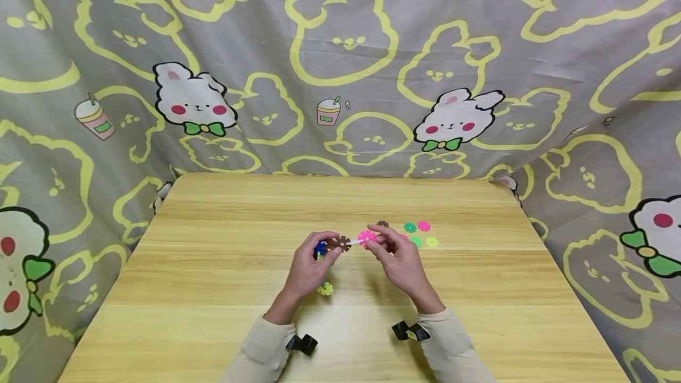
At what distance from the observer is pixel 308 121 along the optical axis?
0.597 m

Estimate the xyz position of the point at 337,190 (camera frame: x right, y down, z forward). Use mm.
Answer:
(-9, -8, 722)

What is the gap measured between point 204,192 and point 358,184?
437 millimetres

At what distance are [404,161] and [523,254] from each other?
0.395 meters

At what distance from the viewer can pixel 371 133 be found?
63.7 centimetres

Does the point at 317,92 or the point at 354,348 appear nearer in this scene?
the point at 354,348

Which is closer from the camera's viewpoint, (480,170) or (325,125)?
(325,125)

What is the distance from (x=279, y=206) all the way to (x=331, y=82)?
36.3cm

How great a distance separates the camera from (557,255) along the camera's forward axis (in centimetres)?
61.7

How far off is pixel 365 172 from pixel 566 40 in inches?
20.28

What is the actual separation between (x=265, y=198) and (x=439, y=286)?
49.7 cm

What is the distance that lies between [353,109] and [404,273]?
40.8 centimetres

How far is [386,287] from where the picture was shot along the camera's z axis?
0.540 m

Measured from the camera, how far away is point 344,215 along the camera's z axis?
2.164 ft

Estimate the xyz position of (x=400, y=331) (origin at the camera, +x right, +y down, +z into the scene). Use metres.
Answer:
(0.101, 0.259, 0.415)

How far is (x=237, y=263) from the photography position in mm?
565

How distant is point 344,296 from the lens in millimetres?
526

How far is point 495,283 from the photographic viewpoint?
556 mm

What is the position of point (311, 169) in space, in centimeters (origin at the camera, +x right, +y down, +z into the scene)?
(-8.6, -7.7, 74.5)

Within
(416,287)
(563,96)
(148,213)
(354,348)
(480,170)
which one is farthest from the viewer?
(480,170)

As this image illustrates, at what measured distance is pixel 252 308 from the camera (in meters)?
0.509

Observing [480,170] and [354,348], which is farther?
[480,170]

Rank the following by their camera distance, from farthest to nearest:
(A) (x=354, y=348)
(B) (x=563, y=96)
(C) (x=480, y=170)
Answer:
(C) (x=480, y=170) → (B) (x=563, y=96) → (A) (x=354, y=348)
